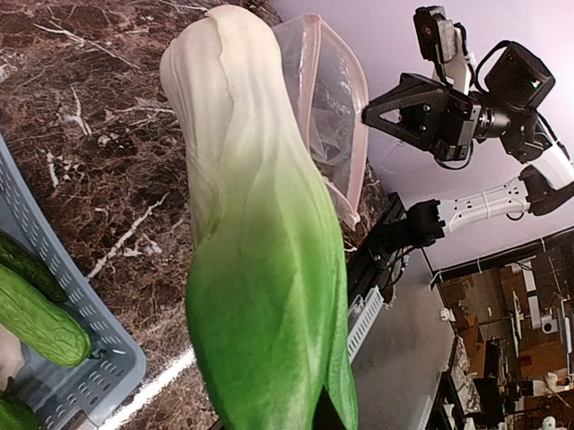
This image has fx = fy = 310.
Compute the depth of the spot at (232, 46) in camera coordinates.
approx. 11.1 centimeters
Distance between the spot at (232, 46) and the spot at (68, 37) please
approx. 35.1 centimeters
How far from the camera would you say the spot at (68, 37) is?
approx. 28.7 centimeters
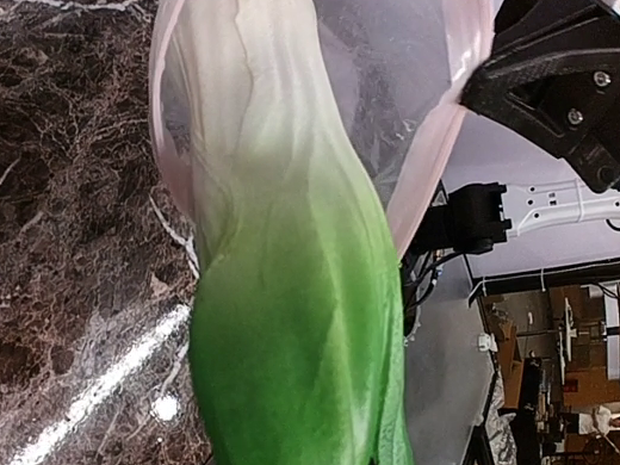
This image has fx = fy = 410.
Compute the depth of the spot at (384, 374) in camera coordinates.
approx. 7.4 centimeters
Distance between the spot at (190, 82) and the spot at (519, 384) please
approx. 376.7 centimeters
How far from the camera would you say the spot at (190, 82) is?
approx. 10.8 centimeters
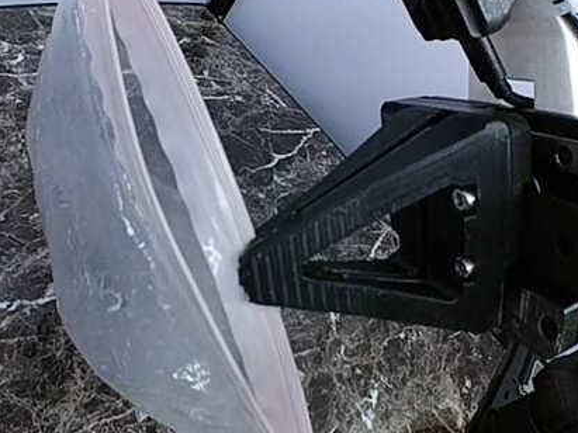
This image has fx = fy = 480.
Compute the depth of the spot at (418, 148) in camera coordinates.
approx. 12.9 centimeters
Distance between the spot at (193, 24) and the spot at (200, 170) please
approx. 63.3 centimeters
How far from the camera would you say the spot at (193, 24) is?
approx. 68.0 centimeters
